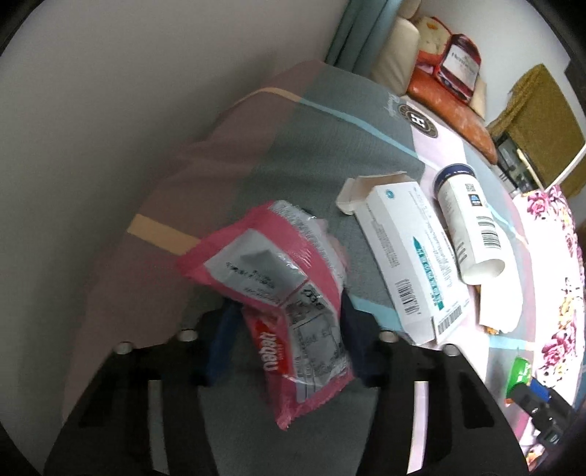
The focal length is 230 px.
[request] The spot at column 407, row 309 and the spot at column 306, row 354: which of them is farther from the lens? Format: JSON
[reply] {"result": "spot at column 407, row 309"}
[request] Could you figure out which of the spot at column 192, row 238 and the spot at column 253, row 174 is farther away? Format: JSON
[reply] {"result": "spot at column 253, row 174"}
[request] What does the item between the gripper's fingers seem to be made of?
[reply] Thin plastic or foil
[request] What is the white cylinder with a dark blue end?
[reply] A bottle or canister with a barcode label
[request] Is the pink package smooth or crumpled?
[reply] It is crumpled.
[request] Can you tell how far the pink wrapper seen at column 289, row 293 is from the camera? I need it in millimeters. Format: JSON
[reply] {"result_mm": 91}
